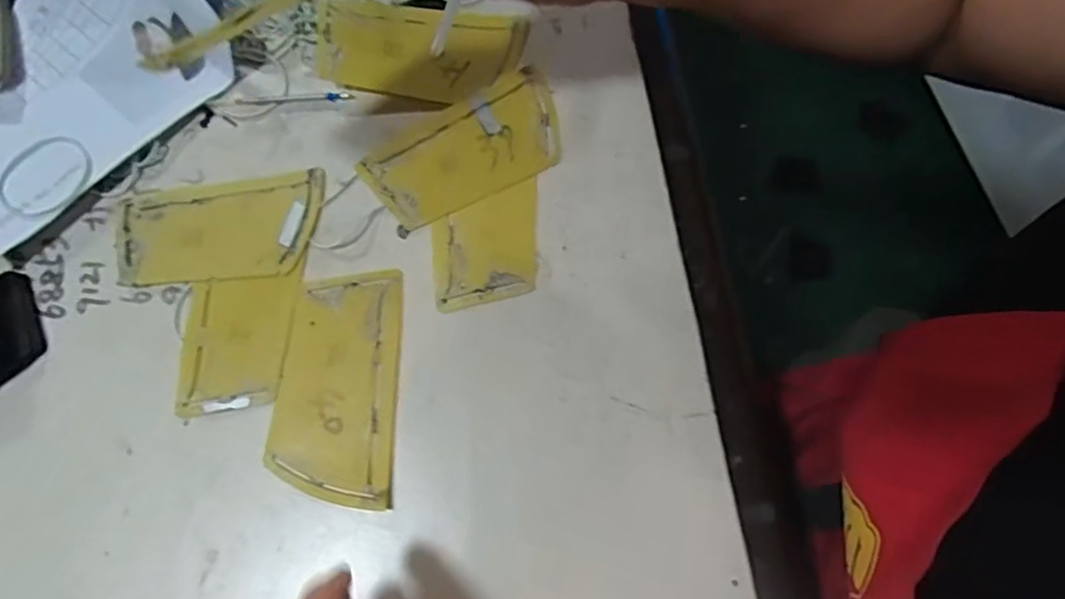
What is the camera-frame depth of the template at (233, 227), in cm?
36.3
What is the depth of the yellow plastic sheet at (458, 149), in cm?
37.1
